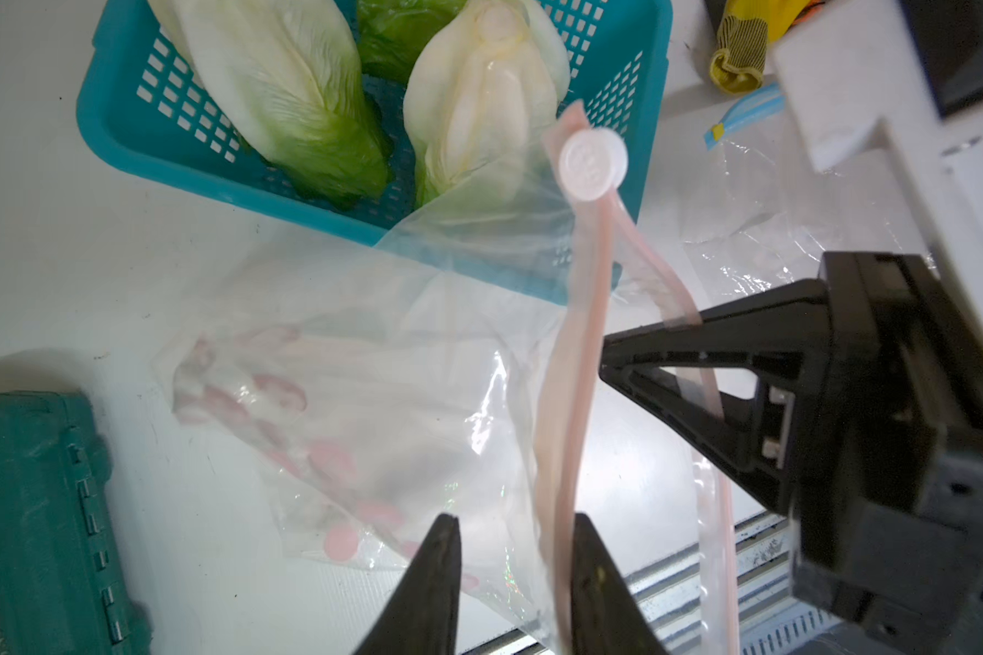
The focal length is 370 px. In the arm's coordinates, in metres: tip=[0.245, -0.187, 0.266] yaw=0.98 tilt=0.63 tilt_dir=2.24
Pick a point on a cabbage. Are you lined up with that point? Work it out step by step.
Cabbage: pixel (271, 51)
Spot straight below the gripper: (454, 418)
Offset right in the picture: about -0.113 m
Offset up in the picture: about 0.206 m
Picture right, in the arm's axes = (cos(yaw), sin(yaw)) = (cos(0.98), sin(0.98)) = (0.557, 0.830)
Picture up, in the arm's axes = (-sin(yaw), cos(yaw)) = (-0.830, 0.557)
Move = offset right * picture right + offset up * picture up = -0.113 * (0.557, 0.830) + 0.206 * (-0.830, 0.557) = (-0.234, 0.021) m
Target = tip + move = (0.245, -0.187) + (-0.234, 0.021) = (0.011, -0.166) m
Length of the move = sqrt((-0.234)^2 + 0.021^2) = 0.235 m
Lined up (within 0.02 m)? 0.235 >= 0.02, so no
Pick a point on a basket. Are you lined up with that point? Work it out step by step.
Basket: pixel (154, 125)
Spot straight below the gripper: (454, 418)
Offset right in the picture: about -0.208 m
Offset up in the picture: about 0.195 m
Picture right, in the arm's axes = (cos(yaw), sin(yaw)) = (cos(0.98), sin(0.98)) = (0.557, 0.830)
Picture up, in the arm's axes = (-sin(yaw), cos(yaw)) = (-0.830, 0.557)
Move = offset right * picture right + offset up * picture up = -0.208 * (0.557, 0.830) + 0.195 * (-0.830, 0.557) = (-0.278, -0.064) m
Target = tip + move = (0.245, -0.187) + (-0.278, -0.064) = (-0.033, -0.251) m
Length of the move = sqrt((-0.278)^2 + (-0.064)^2) = 0.285 m
Lined up (within 0.02 m)? 0.285 >= 0.02, so no
